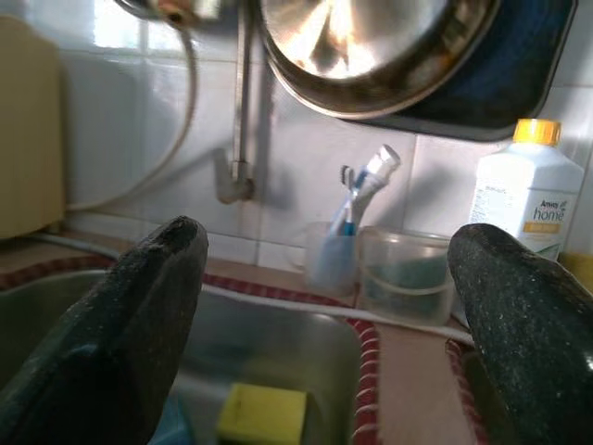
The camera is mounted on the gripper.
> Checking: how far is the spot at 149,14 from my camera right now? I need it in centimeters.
46.4 centimeters
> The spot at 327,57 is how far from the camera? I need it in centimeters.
39.5 centimeters
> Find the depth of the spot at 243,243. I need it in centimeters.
53.4 centimeters
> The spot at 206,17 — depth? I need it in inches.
11.4 inches
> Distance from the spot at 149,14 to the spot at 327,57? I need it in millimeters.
242 millimeters
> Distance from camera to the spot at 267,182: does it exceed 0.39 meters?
yes
